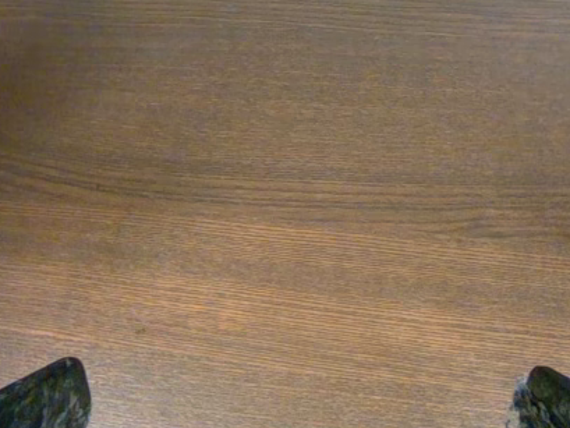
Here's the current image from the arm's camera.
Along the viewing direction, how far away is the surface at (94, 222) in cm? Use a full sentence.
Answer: The camera's distance to the surface at (94, 222) comes out to 35.4 cm.
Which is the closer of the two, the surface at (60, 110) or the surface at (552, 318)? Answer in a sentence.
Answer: In the comparison between the surface at (60, 110) and the surface at (552, 318), the closer to the camera is the surface at (552, 318).
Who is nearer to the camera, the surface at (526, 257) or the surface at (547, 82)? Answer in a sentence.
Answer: Of the two, the surface at (526, 257) and the surface at (547, 82), the one nearest the camera is the surface at (526, 257).
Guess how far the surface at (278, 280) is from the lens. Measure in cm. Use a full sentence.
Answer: The camera's distance to the surface at (278, 280) comes out to 31.3 cm.
